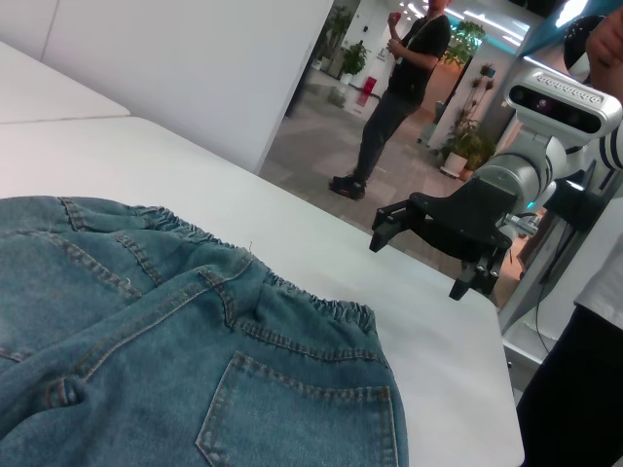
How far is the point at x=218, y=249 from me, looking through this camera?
Around 0.482 m

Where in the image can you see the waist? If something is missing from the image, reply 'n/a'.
x=311, y=306

